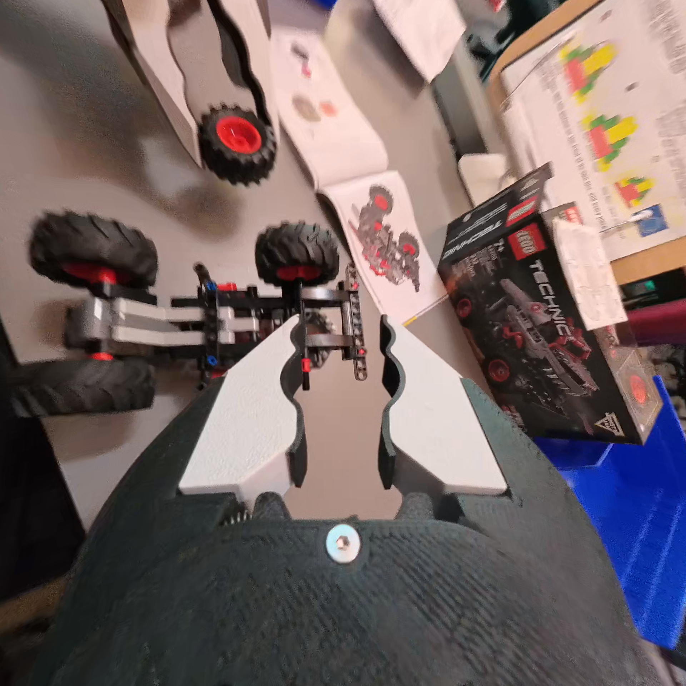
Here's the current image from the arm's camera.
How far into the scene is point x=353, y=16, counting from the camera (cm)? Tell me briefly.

About 42.6 cm.

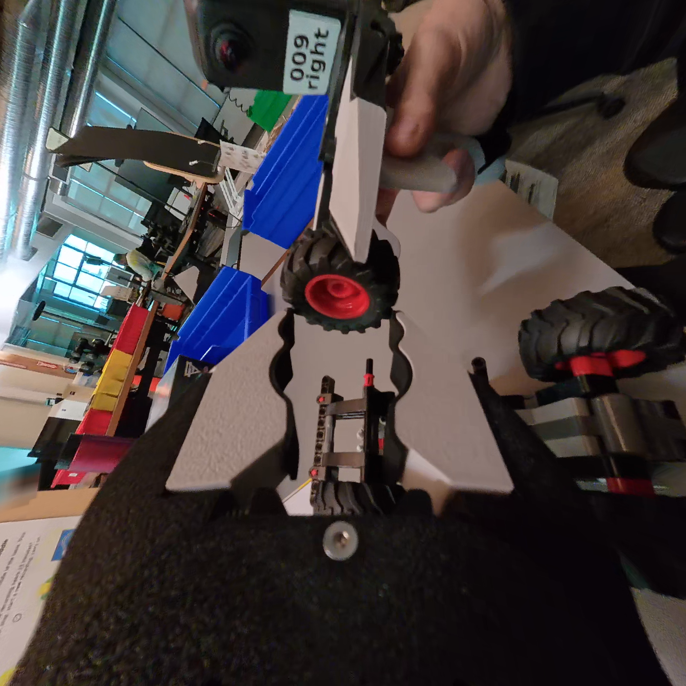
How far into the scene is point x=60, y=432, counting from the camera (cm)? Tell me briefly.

About 209.0 cm.

